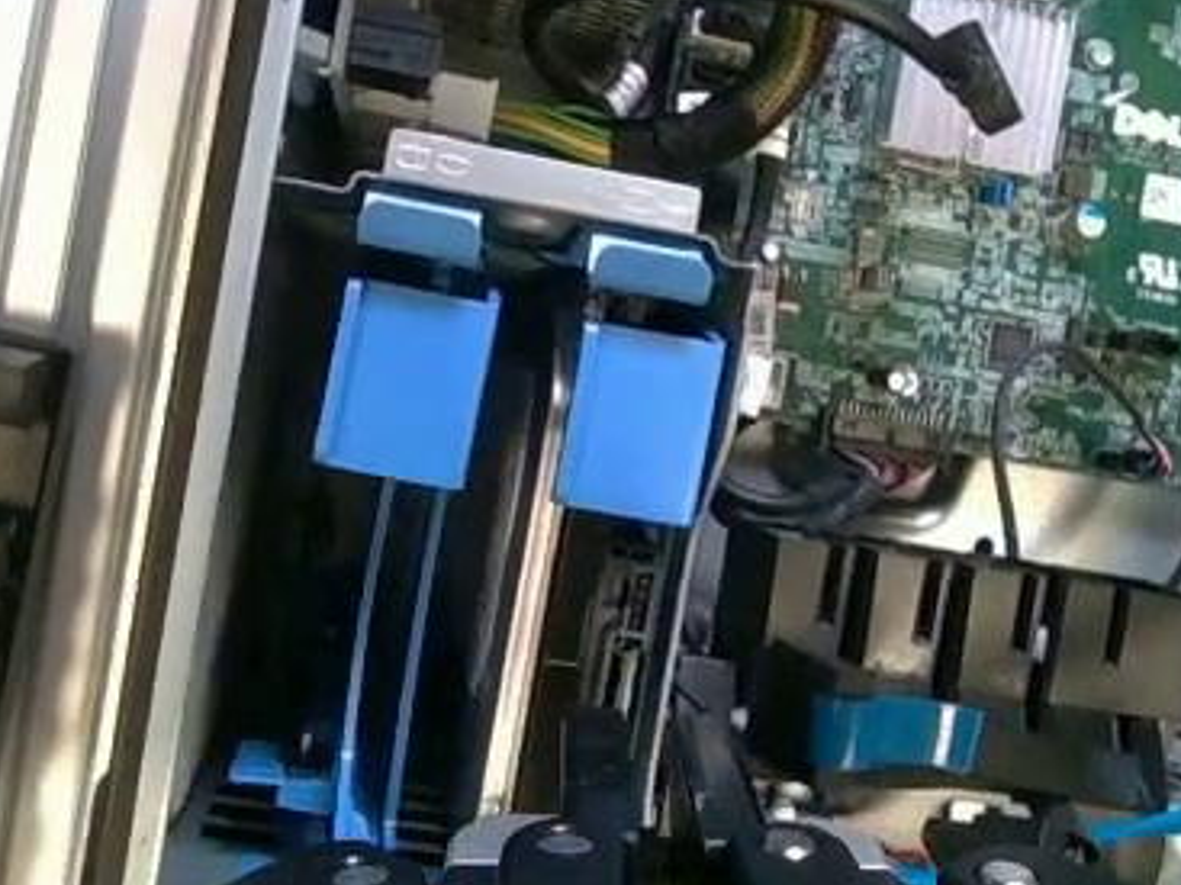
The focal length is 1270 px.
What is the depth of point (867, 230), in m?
0.32
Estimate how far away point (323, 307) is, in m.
0.18
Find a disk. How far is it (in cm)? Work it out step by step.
Pixel: (638, 423)
Endpoints: (623, 517), (655, 333)
Span in the image = √((655 − 623)² + (517 − 333)²) = 187 px
True span ≈ 2.6 cm
Distance = focal length × true span / span in the image = 1270 × 2.6 / 187 = 17.7 cm
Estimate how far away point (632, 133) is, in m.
0.24
